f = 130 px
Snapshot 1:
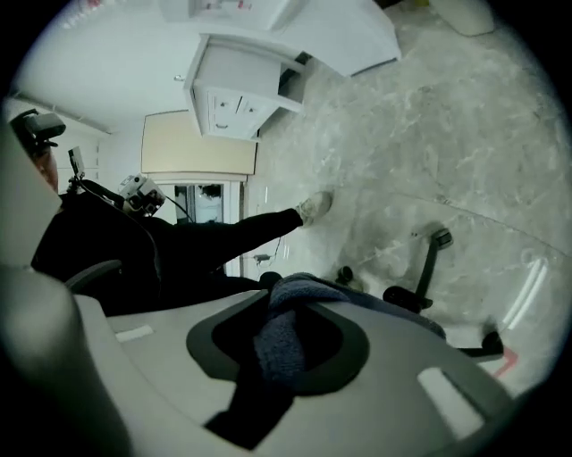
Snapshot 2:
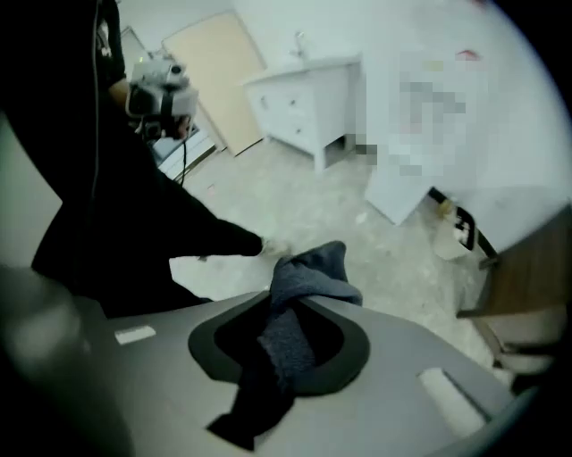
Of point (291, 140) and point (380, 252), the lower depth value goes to point (380, 252).
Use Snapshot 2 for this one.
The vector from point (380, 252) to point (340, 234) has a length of 277 mm.
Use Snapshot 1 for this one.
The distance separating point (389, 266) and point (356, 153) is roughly 492 mm.
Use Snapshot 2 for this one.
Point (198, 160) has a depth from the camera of 1930 mm.
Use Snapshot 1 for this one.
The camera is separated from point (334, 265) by 675 mm.
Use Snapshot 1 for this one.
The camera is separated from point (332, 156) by 652 mm.
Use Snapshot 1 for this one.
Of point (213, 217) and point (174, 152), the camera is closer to point (174, 152).
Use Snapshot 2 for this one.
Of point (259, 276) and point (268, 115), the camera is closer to point (259, 276).
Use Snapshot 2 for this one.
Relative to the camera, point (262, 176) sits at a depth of 1307 mm.
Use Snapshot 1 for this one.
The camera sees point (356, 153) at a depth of 521 mm.
